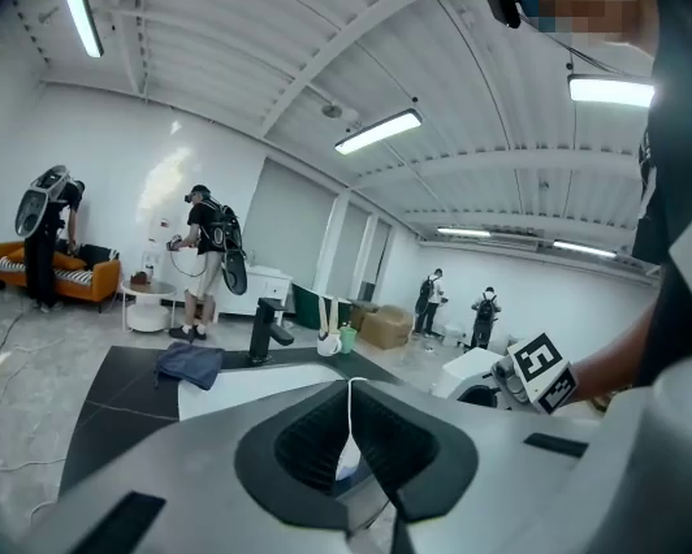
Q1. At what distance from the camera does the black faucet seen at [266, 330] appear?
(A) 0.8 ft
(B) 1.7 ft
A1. (B)

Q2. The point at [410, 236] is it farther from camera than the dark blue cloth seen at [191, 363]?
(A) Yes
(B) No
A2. (A)

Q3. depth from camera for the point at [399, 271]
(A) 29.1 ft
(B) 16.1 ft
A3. (B)

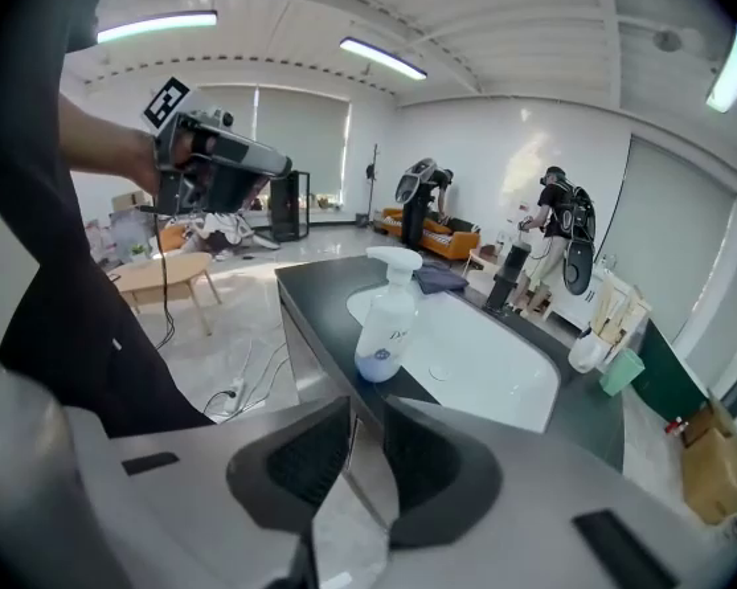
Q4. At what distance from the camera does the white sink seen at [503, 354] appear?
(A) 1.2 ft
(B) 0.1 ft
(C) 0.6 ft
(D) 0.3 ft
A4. (A)

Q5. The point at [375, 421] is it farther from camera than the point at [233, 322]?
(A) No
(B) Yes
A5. (A)

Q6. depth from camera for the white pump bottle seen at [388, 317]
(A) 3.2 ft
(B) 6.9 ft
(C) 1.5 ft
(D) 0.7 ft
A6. (D)

